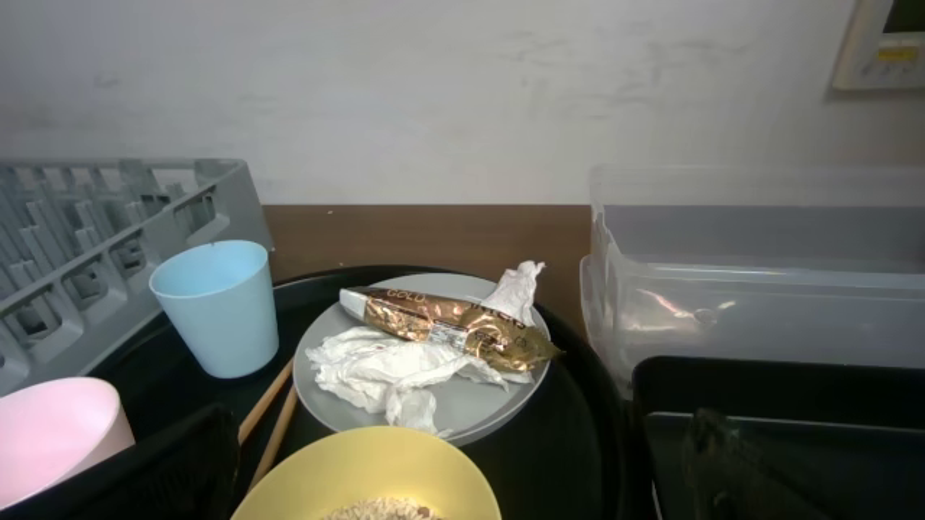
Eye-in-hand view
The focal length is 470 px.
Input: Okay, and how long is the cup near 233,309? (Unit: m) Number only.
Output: 0.103
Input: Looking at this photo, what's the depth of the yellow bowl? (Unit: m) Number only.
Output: 0.252
